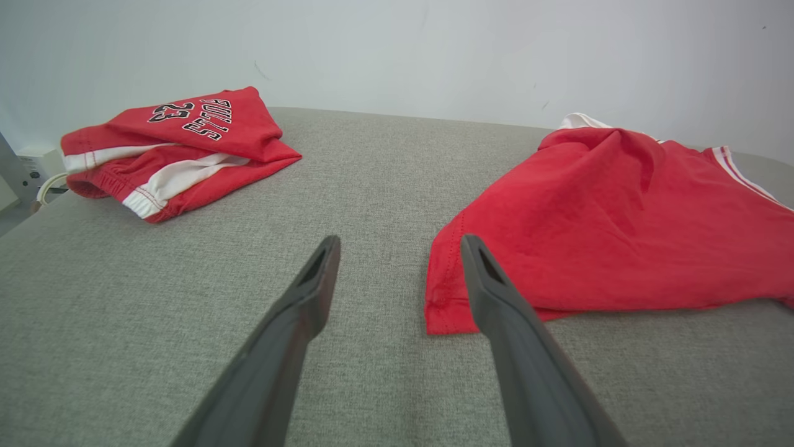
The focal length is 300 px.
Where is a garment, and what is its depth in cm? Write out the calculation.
Position in the image: (177, 151)
Edges: (74, 191), (272, 118)
Apparent span = √((272 - 74)² + (191 - 118)²) = 211 px
Real span ≈ 17.2 cm
Distance = focal length × real span / apparent span = 300 × 17.2 / 211 = 24.5 cm
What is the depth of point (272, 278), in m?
0.19
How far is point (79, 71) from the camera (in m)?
0.55
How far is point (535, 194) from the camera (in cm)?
19.7
